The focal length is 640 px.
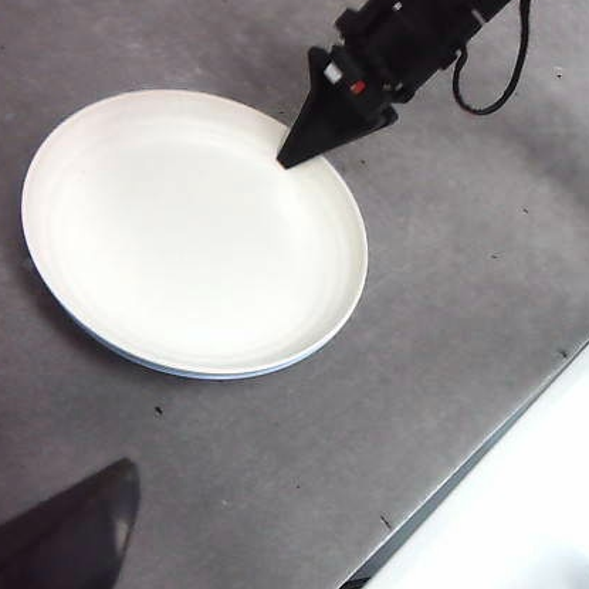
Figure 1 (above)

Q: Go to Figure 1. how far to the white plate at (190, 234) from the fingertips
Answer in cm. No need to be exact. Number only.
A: 37
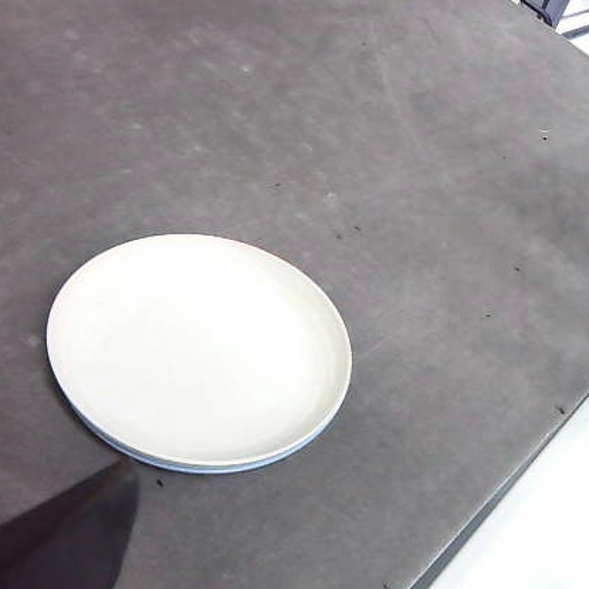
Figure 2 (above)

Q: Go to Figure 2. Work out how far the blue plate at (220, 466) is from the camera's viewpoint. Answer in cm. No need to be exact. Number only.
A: 41
